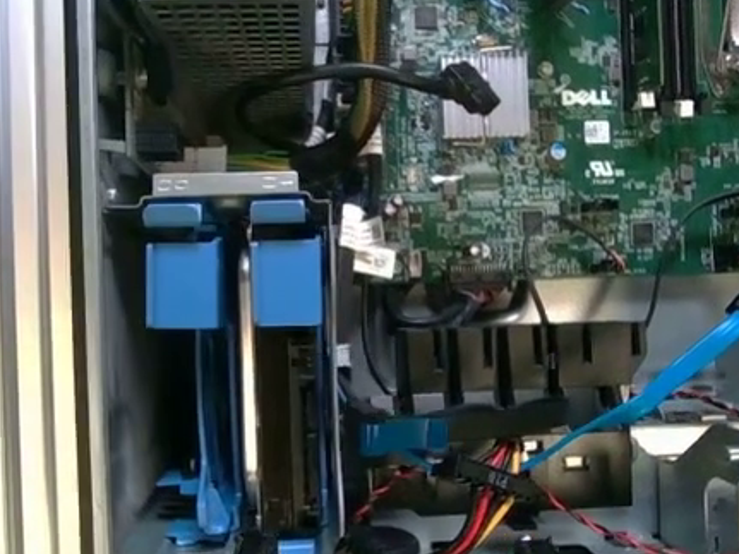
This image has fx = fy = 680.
Query: What's the range from the camera to the disk at (288, 289)? Round it.
Result: 21 cm
Query: How far do you reckon the disk at (288, 289) is from pixel (26, 542)? Round it.
Result: 26 cm
Query: Estimate the camera's range to pixel (715, 498). Round it.
Result: 23 cm
Query: For this image, determine the depth of pixel (571, 136). Round it.
Result: 36 cm
